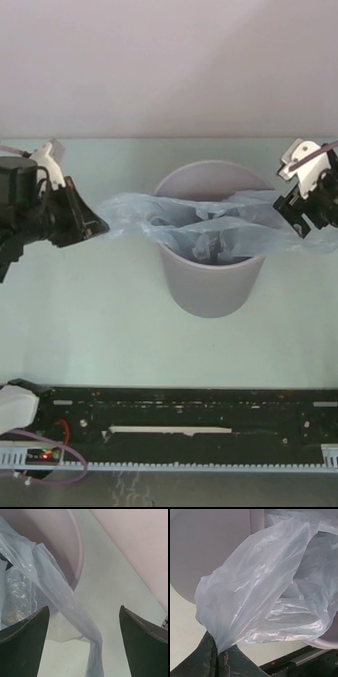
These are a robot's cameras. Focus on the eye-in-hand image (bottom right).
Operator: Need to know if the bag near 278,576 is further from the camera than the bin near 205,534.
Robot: Nope.
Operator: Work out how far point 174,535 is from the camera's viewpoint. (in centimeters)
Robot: Approximately 37.8 centimeters.
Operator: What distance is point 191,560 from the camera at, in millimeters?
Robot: Approximately 336 millimeters.
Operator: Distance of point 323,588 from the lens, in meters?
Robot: Approximately 0.257 meters.
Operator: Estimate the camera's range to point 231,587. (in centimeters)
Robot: Approximately 12.2 centimeters.
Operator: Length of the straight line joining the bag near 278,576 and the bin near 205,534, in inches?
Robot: Approximately 7.0 inches.
